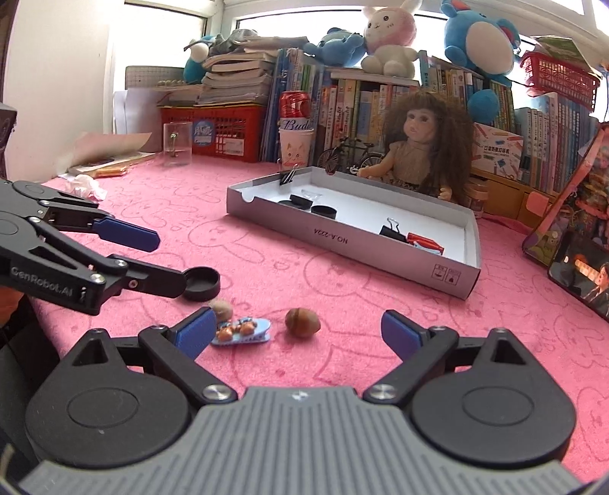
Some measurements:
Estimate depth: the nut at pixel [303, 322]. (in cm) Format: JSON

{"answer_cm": 18.0}

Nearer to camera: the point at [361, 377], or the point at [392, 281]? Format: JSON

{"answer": "point at [361, 377]"}

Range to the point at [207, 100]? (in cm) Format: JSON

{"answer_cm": 67.5}

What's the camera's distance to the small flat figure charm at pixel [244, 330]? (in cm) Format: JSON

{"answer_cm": 16.7}

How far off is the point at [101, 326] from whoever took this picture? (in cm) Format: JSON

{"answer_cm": 16.1}

